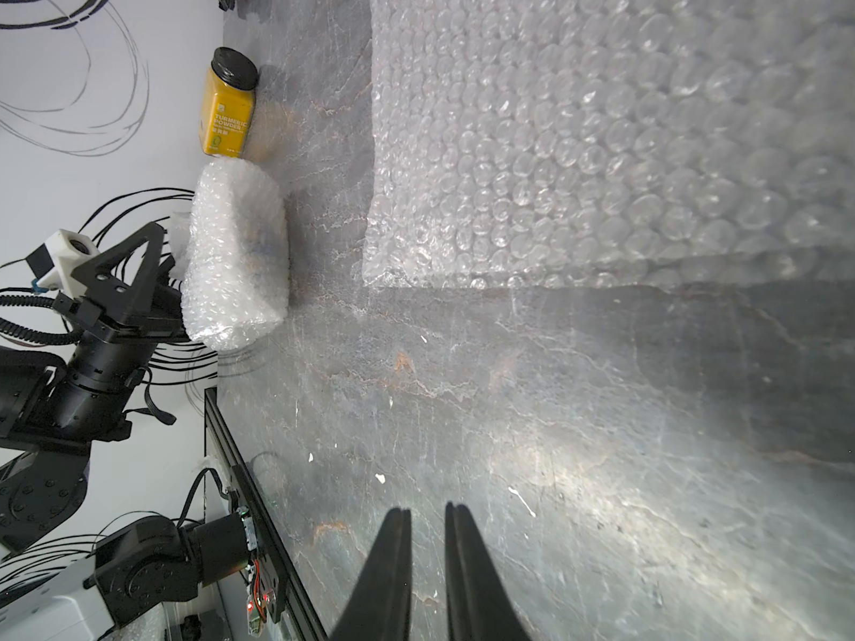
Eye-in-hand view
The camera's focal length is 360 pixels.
**Determine the length of the bubble wrap near (235, 276). Report lengths in inches. Number only.**
6.1

**Which is closer to where the photo was taken from, the yellow spice jar or the bubble wrap near (235, 276)?**
bubble wrap

**What is the true 3D distance from the bubble wrap near (235, 276) to the yellow spice jar near (231, 78)? Report lengths in inches. Number only.**
9.0

